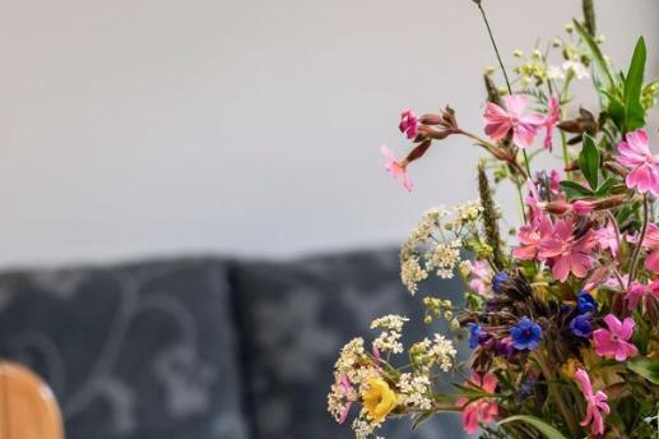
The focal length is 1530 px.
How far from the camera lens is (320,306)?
2932 mm

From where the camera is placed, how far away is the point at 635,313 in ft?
2.57

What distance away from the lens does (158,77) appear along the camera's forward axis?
320 centimetres

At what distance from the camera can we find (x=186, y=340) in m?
2.81

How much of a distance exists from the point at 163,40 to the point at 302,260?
0.57 m

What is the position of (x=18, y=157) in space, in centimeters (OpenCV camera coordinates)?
(-61, -12, 305)

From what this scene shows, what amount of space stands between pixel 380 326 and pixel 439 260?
5 cm

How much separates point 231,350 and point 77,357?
32cm

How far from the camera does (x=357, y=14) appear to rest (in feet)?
11.3

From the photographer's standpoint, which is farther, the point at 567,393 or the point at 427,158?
the point at 427,158

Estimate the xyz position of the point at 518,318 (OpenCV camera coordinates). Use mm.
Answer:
(99, 52, 797)

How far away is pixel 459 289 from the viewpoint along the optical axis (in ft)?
9.58

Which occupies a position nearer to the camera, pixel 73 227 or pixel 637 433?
pixel 637 433

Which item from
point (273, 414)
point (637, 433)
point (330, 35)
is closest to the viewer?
point (637, 433)

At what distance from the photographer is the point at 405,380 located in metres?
0.82

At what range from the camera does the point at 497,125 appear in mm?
806

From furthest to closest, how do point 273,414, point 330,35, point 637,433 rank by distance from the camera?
point 330,35 → point 273,414 → point 637,433

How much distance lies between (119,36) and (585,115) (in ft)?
7.99

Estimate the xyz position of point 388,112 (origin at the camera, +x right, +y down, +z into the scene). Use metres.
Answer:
(0.13, -0.24, 3.51)

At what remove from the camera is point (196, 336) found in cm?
283

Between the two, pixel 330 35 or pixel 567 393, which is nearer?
pixel 567 393

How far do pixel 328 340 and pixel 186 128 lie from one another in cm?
61

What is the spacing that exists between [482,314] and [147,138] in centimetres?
244
